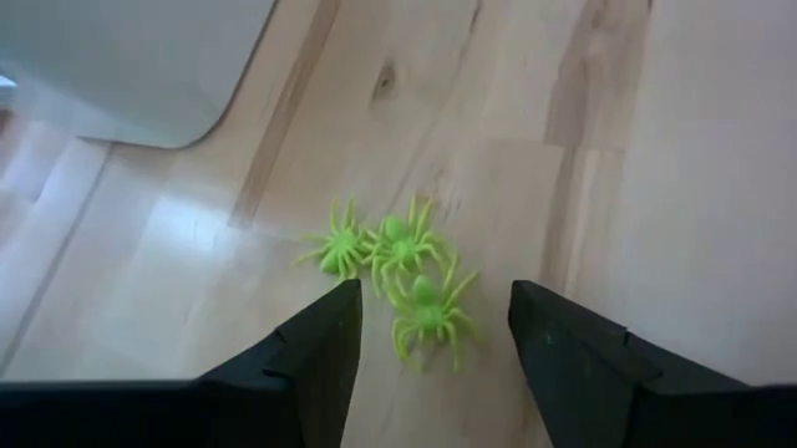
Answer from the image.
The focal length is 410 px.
How far off are the gripper fingertips from the lime-green spider located at <341, 250>?
A. 3.4 cm B. 1.7 cm
A. 3.4 cm
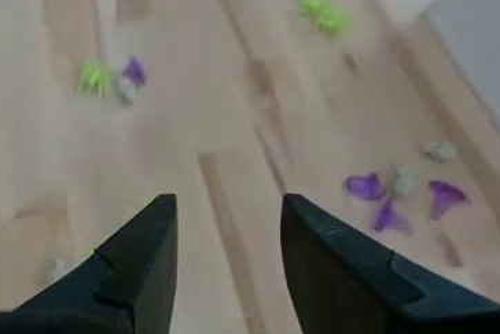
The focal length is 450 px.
How far off are the gripper fingertips from the green spider located at <96, 76>?
A. 11.1 cm B. 5.1 cm C. 24.3 cm
C. 24.3 cm
